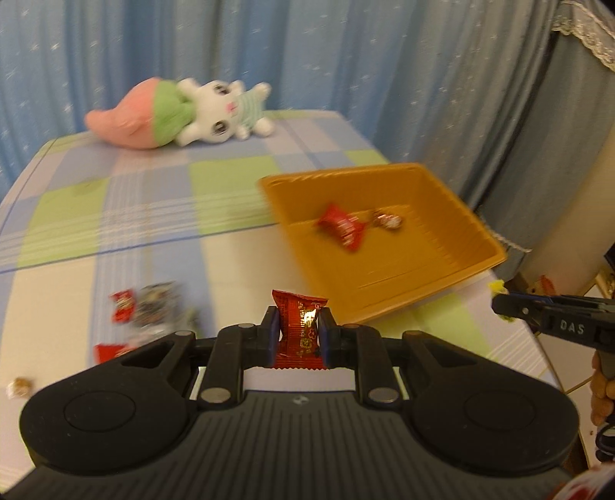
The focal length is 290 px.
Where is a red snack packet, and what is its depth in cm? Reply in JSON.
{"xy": [299, 327], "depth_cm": 14.3}
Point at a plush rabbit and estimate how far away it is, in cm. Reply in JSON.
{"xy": [219, 112], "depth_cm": 47.3}
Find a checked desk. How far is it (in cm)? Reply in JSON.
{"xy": [115, 215], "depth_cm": 35.3}
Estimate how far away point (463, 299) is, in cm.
33.5
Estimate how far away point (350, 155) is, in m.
0.553
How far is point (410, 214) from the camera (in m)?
0.444
